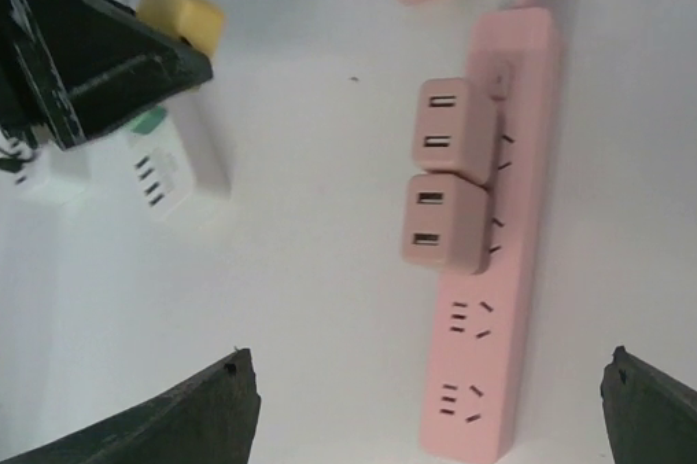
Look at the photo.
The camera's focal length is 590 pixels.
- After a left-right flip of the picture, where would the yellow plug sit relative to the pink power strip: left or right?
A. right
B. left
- A.
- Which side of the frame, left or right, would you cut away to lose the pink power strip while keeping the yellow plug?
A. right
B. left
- A.
